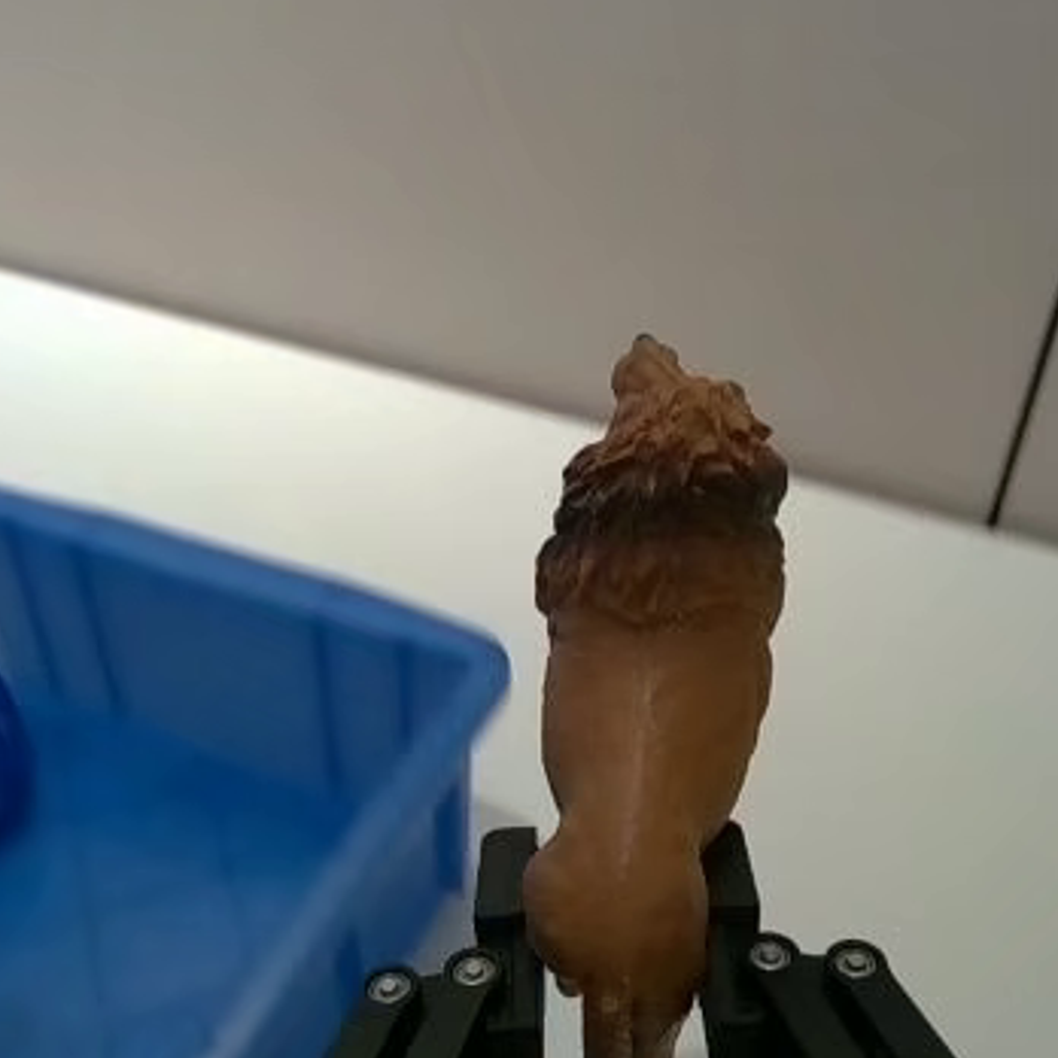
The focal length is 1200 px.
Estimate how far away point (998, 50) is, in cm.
38.6
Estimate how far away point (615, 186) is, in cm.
46.5
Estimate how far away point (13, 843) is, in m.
0.318
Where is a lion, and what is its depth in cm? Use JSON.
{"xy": [643, 712], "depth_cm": 15.7}
